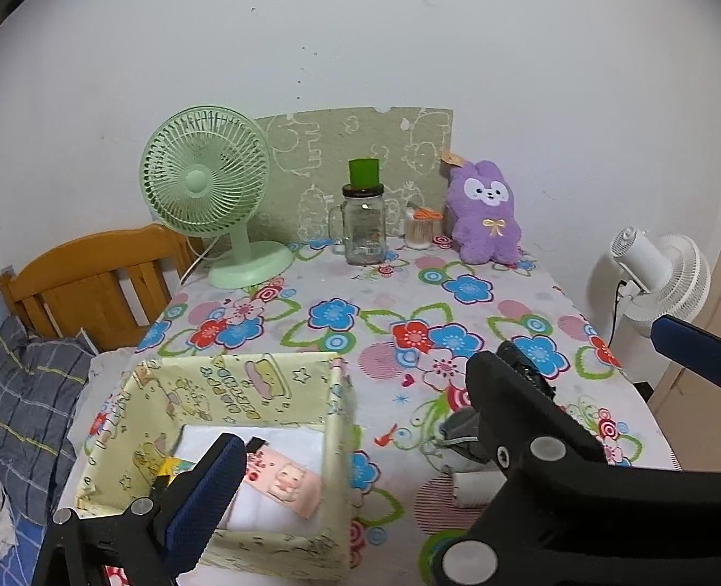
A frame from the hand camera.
What's the camera depth reading for the spot at pixel (x=146, y=416)?
(1) 10.9 cm (2) 36.7 cm (3) 24.5 cm (4) 16.3 cm

3

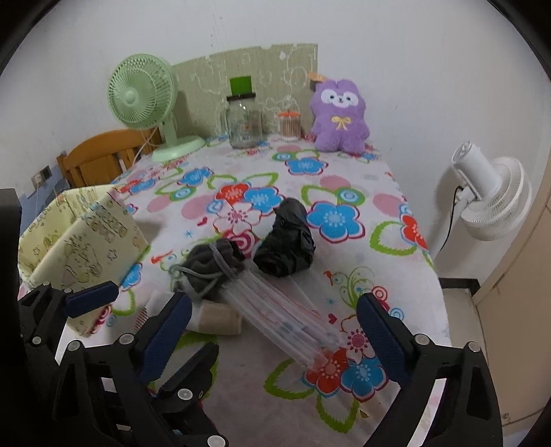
What's the camera depth reading for the spot at pixel (x=381, y=353)?
(1) 3.5 cm (2) 16.0 cm (3) 7.4 cm

3

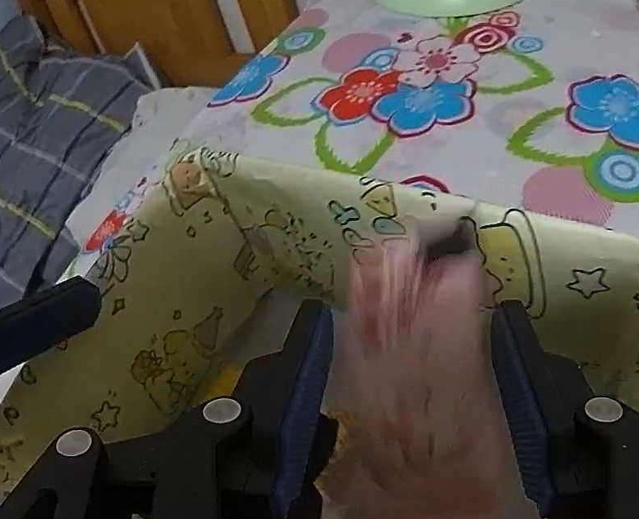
What's the camera depth reading for the spot at pixel (x=73, y=96)?
(1) 42.2 cm (2) 82.4 cm

2

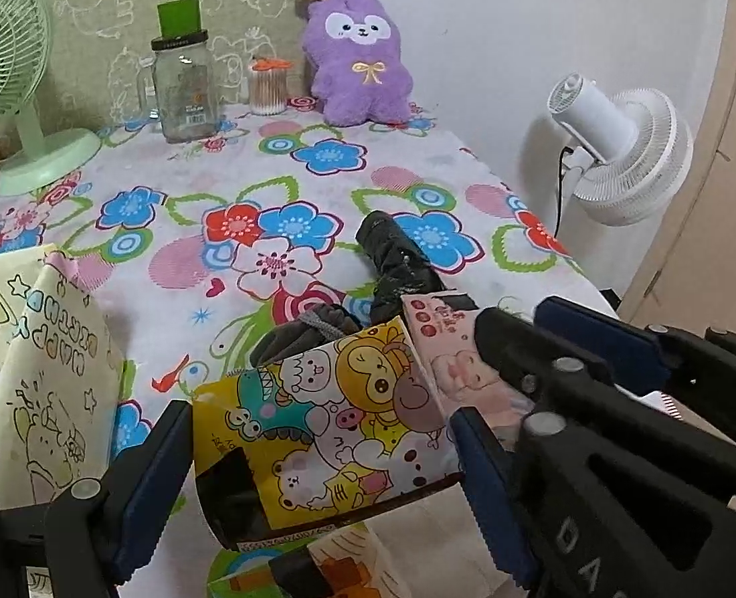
What's the camera depth reading for the spot at pixel (x=473, y=528)?
(1) 27.9 cm (2) 49.7 cm (3) 15.7 cm

3

